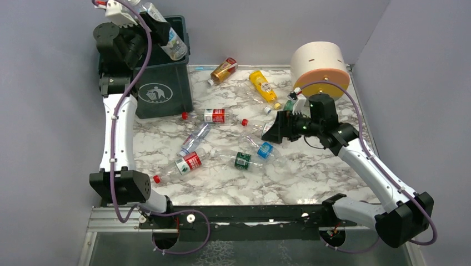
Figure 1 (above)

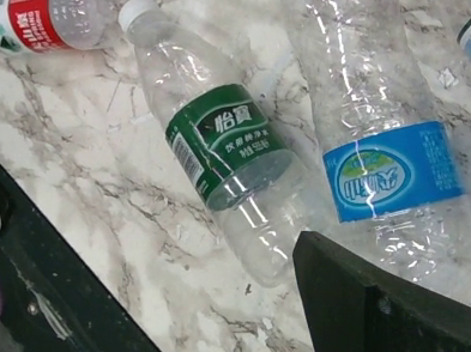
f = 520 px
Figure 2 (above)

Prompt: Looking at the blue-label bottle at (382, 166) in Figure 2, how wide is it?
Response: 1.6 inches

